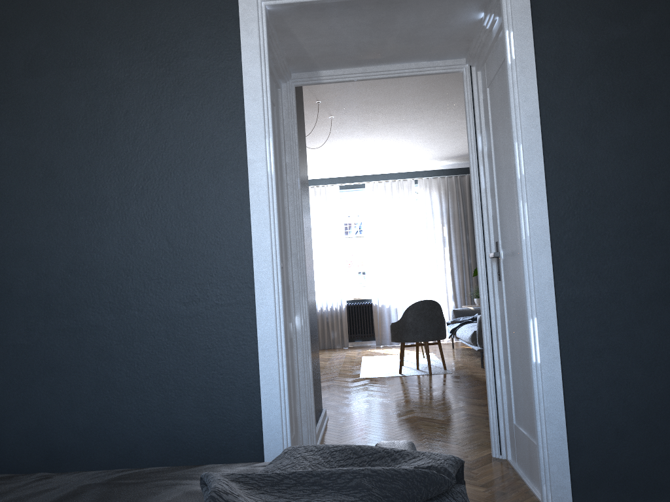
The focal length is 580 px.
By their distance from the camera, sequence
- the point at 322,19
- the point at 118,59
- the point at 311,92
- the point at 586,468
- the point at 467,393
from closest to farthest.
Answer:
the point at 586,468 → the point at 118,59 → the point at 322,19 → the point at 467,393 → the point at 311,92

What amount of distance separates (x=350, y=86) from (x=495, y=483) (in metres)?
4.18

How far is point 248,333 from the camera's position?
2.35 m

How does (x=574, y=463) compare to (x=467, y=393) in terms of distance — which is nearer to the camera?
(x=574, y=463)

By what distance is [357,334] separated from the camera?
9.80m

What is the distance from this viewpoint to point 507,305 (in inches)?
117

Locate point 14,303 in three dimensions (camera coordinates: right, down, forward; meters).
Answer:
(-1.33, 0.18, 2.42)

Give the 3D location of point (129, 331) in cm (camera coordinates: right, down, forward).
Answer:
(-84, 29, 238)

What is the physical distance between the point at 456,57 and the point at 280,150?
1.12 meters

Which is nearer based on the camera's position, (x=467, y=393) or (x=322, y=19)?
(x=322, y=19)

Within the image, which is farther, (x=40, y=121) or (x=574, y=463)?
(x=40, y=121)

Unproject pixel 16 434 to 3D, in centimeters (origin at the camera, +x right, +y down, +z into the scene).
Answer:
(-131, 72, 239)

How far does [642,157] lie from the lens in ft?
7.50

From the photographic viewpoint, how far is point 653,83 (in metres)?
2.30

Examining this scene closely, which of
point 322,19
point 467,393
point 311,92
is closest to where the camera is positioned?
point 322,19

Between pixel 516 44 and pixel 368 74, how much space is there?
1.16 meters

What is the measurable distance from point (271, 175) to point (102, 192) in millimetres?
716

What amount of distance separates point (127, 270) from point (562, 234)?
176cm

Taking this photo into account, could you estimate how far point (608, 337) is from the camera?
2.26 m

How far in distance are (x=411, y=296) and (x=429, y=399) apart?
15.9 ft

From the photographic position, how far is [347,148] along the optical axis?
8.34m

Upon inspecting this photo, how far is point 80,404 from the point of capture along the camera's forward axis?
7.80 feet

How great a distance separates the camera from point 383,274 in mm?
9761
